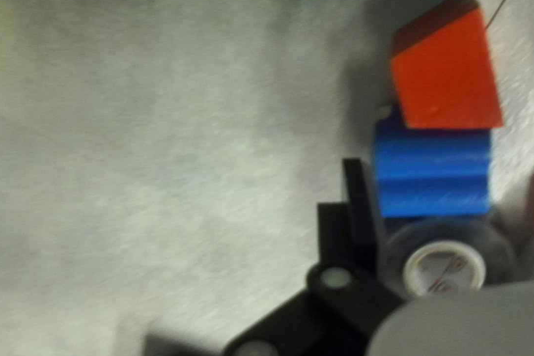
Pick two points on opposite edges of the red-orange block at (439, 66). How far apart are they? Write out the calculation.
True size: about 3.0 cm
Edge pixels: (391, 75), (489, 57)
Size in the image = sqrt((489 - 391)^2 + (75 - 57)^2) = 100 px
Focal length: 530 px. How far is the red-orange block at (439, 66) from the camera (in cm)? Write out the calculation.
Depth = focal length * true size / size in the image = 530 * 3.0 / 100 = 15.9 cm
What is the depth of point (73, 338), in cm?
30.6
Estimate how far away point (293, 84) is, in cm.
21.8
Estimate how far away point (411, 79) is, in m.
0.170
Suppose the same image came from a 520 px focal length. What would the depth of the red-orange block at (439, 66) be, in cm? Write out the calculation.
Depth = focal length * true size / size in the image = 520 * 3.0 / 100 = 15.6 cm
